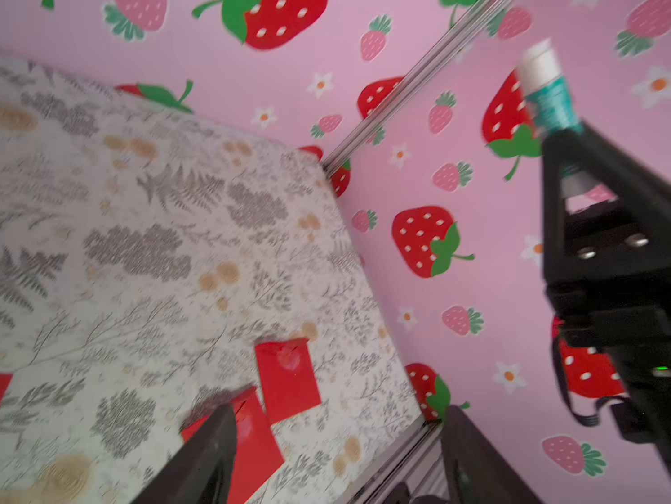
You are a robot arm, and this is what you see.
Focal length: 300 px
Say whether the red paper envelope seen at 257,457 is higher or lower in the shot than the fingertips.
The red paper envelope seen at 257,457 is lower in the shot.
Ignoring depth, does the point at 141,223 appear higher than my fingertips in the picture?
Yes.
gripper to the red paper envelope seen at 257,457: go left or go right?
Left, judging by the image.
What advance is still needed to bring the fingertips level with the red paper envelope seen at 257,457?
169 millimetres from the fingertips.
